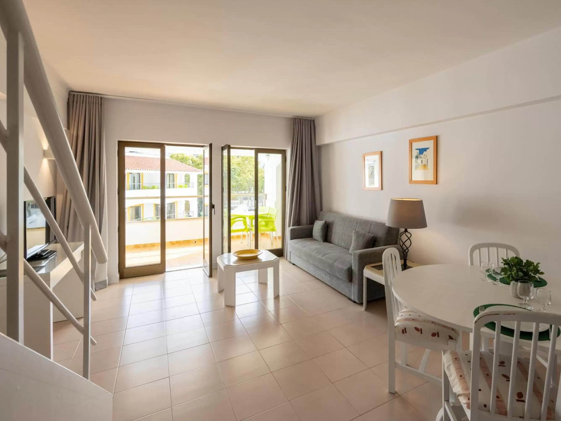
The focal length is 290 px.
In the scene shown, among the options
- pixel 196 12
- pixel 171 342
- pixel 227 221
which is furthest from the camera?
pixel 227 221

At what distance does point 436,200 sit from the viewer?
3.57m

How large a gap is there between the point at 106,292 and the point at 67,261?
1.44 m

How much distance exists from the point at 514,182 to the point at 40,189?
4812 millimetres

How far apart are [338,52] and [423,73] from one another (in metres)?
1.18

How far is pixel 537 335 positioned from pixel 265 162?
469cm

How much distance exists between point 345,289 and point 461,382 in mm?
2263

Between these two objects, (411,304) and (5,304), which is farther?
(5,304)

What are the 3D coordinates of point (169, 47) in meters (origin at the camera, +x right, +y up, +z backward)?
(-1.01, 1.48, -2.65)

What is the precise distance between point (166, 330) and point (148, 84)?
9.45 feet

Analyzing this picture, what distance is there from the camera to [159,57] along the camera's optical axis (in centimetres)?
284

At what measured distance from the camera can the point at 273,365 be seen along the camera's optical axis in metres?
2.39

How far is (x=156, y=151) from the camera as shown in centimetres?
456

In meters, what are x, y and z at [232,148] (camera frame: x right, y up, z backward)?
(-0.84, 1.09, -5.14)

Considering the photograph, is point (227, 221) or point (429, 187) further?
point (227, 221)

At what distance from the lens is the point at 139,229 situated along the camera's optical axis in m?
4.59

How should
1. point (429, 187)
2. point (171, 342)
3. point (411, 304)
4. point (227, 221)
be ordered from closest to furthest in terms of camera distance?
1. point (411, 304)
2. point (171, 342)
3. point (429, 187)
4. point (227, 221)

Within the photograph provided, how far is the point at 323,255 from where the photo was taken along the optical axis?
13.7 feet

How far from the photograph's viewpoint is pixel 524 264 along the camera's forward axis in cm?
185

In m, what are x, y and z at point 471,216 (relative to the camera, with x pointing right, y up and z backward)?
(2.04, -0.07, -3.21)

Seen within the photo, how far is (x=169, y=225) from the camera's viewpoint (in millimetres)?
6234

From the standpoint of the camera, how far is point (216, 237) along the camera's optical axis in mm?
4971

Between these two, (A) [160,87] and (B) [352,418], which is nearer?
(B) [352,418]
